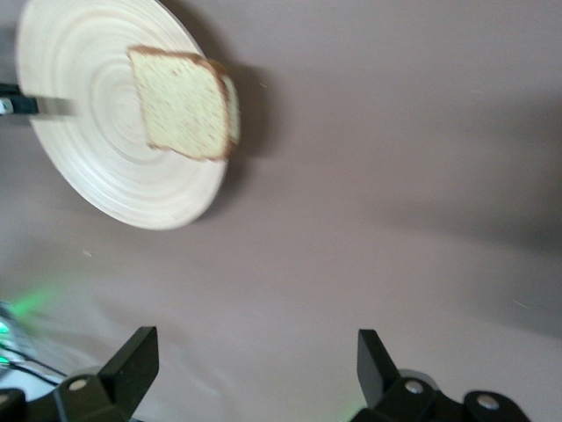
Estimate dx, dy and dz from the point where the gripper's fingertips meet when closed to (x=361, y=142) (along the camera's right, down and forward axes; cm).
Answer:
(9.4, -13.4, 19.7)

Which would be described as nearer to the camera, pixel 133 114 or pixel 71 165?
pixel 133 114

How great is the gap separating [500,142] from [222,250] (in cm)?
36.4

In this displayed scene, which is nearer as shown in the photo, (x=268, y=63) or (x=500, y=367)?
(x=268, y=63)

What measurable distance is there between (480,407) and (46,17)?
0.520 m

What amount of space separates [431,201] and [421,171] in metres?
0.036

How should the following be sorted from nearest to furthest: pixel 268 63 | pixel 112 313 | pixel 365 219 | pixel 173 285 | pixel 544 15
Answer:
pixel 544 15
pixel 268 63
pixel 365 219
pixel 173 285
pixel 112 313

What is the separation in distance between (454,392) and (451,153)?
346 mm

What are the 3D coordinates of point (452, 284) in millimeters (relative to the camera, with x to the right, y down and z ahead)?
(200, 85, 398)

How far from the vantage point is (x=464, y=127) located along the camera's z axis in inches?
12.68

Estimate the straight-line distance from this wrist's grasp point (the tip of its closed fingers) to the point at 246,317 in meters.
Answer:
0.397

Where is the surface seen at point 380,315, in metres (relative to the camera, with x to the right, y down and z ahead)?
(0.130, 0.137, 0.453)

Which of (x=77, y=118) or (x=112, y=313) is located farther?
(x=112, y=313)

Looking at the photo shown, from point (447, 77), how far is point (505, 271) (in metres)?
0.219

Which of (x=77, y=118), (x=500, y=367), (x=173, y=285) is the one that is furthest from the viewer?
(x=173, y=285)

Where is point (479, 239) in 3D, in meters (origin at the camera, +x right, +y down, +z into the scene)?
(0.212, 0.029, 0.364)

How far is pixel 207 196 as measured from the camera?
0.419m

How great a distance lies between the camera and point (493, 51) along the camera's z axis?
0.949 ft

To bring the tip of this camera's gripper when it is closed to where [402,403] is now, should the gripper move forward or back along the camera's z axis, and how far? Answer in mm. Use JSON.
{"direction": "back", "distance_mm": 68}

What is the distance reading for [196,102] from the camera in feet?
1.182

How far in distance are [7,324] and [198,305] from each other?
24.97 inches

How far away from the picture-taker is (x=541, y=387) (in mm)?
421

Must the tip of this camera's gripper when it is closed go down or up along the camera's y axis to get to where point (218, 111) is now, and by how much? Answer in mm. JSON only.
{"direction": "up", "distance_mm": 165}

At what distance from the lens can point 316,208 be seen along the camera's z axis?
1.359ft

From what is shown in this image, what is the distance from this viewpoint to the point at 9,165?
57.1 cm

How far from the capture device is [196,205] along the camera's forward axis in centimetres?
43.2

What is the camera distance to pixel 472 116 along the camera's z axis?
31.6 centimetres
